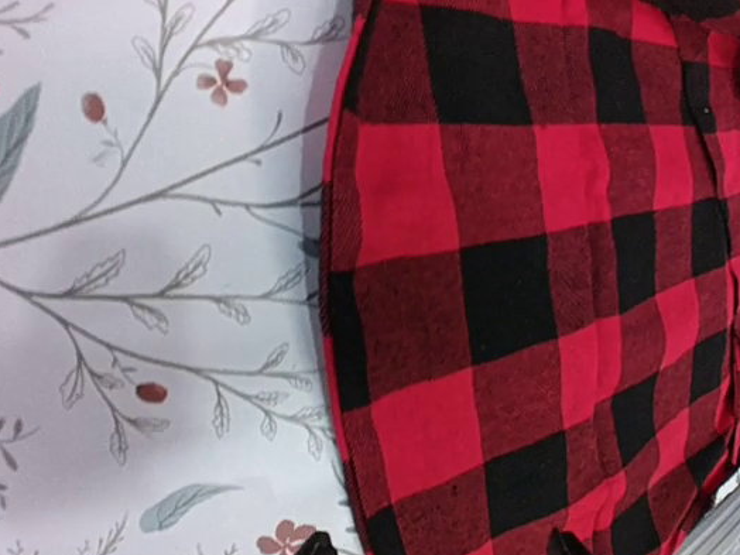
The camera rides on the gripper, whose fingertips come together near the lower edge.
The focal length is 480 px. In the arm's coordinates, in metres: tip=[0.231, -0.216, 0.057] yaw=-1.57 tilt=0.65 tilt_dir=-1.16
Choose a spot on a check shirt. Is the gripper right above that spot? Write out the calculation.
Check shirt: at (557, 312)
Going straight down, the gripper lands at: (342, 458)
Gap right in the picture ~ 0.088 m
Gap up in the picture ~ 0.033 m
Picture right, in the arm's axes = (cos(yaw), sin(yaw)) = (cos(-1.57), sin(-1.57)) = (0.001, -1.000)
Picture up, in the arm's axes = (-sin(yaw), cos(yaw)) = (1.000, 0.001)
Move = gap right * picture right + gap up * picture up = 0.088 * (0.001, -1.000) + 0.033 * (1.000, 0.001) = (0.033, -0.088) m
Target = tip + move = (0.231, -0.216) + (0.033, -0.088) = (0.264, -0.304) m
Length of the move = sqrt(0.033**2 + (-0.088)**2) = 0.094 m
Lined up (within 0.02 m)? 0.094 >= 0.02, so no
